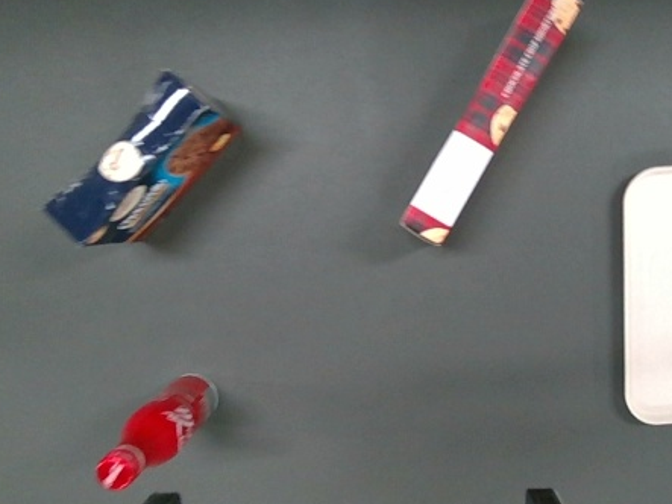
1. Depth estimate for the spot at pixel (x=219, y=43), please. (Unit: inches) Format: JSON
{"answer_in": 23.7}
2. How far is the spot at pixel (x=84, y=401) located from the spot at pixel (x=524, y=110)? (Unit: inches) Format: JSON
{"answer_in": 21.4}
3. How far would I have to move to get from the spot at pixel (x=360, y=299) to the spot at pixel (x=219, y=43) in a straight line? (Unit: inches) Format: JSON
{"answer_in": 11.2}
4. From where this photo was taken, how far away is the spot at pixel (x=84, y=401)? (Unit: inches) Format: JSON
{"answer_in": 24.9}
